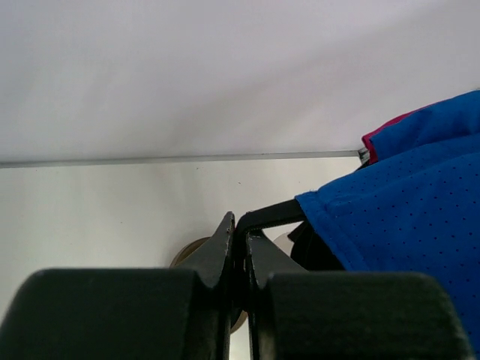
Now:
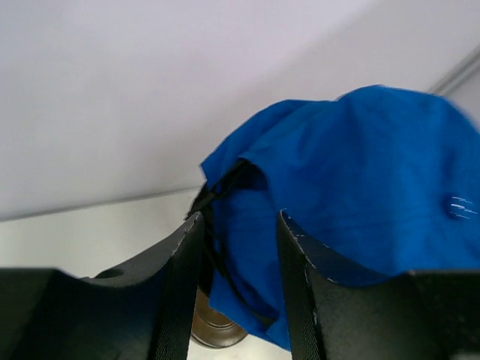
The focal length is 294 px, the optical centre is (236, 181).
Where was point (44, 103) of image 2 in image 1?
[55, 17]
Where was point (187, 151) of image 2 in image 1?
[214, 116]
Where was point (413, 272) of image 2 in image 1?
on the gripper
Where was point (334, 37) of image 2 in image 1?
[434, 11]
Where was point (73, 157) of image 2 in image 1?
[76, 102]
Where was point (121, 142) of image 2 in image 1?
[143, 93]
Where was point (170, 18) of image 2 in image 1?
out of view
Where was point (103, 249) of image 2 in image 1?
[95, 220]
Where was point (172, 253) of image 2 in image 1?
on the gripper
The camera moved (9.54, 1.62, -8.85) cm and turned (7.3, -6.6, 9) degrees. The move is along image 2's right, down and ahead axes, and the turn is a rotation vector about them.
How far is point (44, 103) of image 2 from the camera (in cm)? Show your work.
Match in image 1: (55, 17)
Lens distortion: small
Corrected for the turn = (55, 17) rotated by (-7.3, 6.6, -9) degrees = (89, 95)
Parallax in x = 89 - 44 = 45 px
Pixels from centre = 89 - 236 = -147 px
Depth = (focal length * move right - pixels from centre * move ahead) / parallax = (294 * 9.54 - (-147) * (-8.85)) / 45 = (2804.76 - 1300.95) / 45 = 1503.81 / 45 = 33.4 cm
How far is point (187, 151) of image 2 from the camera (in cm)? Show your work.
Match in image 1: (214, 116)
Lens distortion: small
Corrected for the turn = (214, 116) rotated by (-7.3, 6.6, -9) degrees = (241, 156)
Parallax in x = 241 - 187 = 54 px
Pixels from centre = 241 - 236 = 5 px
Depth = (focal length * move right - pixels from centre * move ahead) / parallax = (294 * 9.54 - 5 * (-8.85)) / 54 = (2804.76 - (-44.25)) / 54 = 2849.01 / 54 = 52.8 cm
